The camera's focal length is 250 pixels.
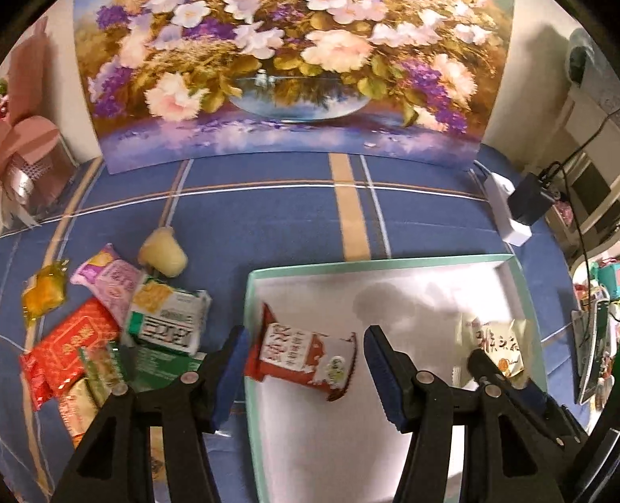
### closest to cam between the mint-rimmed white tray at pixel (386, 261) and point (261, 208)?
The mint-rimmed white tray at pixel (386, 261).

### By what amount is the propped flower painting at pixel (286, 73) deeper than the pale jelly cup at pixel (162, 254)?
About 0.04 m.

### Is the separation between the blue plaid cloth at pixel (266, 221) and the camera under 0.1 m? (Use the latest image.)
No.

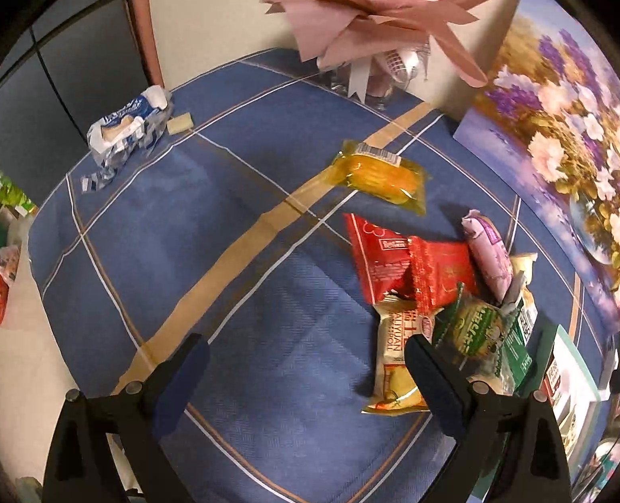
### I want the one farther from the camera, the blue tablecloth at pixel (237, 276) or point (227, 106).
Point (227, 106).

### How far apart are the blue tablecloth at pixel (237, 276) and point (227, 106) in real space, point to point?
About 0.29 m.

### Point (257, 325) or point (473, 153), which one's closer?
Point (257, 325).

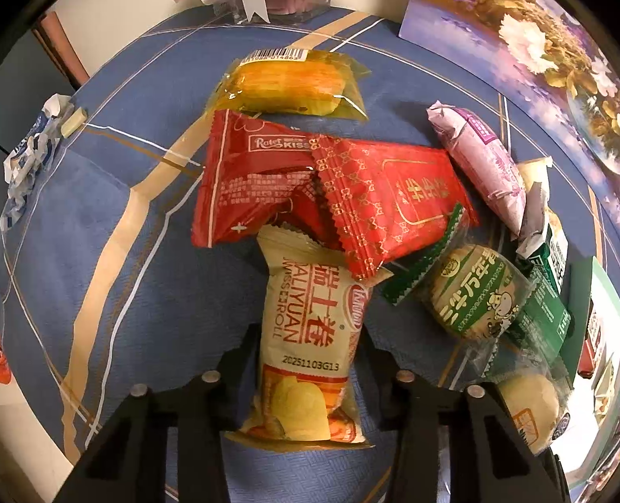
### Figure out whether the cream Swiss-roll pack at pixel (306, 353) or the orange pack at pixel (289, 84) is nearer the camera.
The cream Swiss-roll pack.

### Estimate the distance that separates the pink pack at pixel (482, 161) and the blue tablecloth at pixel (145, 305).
About 0.22 m.

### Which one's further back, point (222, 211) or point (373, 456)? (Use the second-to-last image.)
Point (222, 211).

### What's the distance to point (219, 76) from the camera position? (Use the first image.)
About 0.22 m.

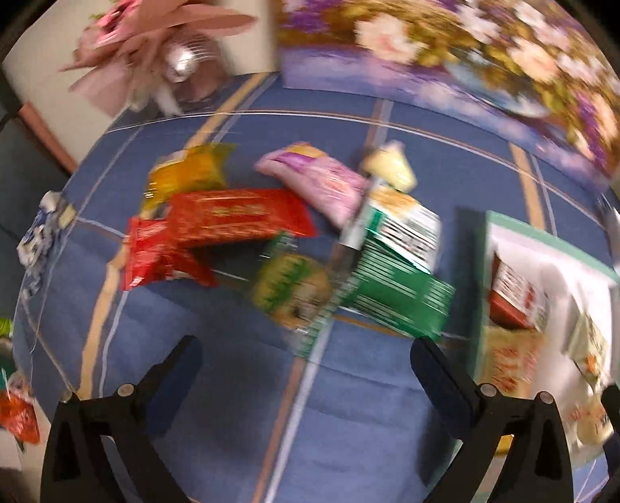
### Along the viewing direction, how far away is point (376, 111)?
About 0.28 m.

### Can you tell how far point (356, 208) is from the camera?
About 0.18 m.

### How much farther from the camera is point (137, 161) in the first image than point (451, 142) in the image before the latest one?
0.16 m.

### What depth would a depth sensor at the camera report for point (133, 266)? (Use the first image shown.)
About 0.19 m.

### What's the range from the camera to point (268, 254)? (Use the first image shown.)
About 0.23 m.

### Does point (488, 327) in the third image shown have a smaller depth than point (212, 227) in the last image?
Yes.

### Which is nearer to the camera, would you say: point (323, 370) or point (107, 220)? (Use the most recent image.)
Point (323, 370).

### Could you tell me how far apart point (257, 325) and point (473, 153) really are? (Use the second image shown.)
About 0.42 m.

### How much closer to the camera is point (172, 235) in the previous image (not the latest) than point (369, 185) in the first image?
0.16 m.

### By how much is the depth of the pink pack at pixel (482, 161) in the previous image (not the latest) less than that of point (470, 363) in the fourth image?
0.02 m.

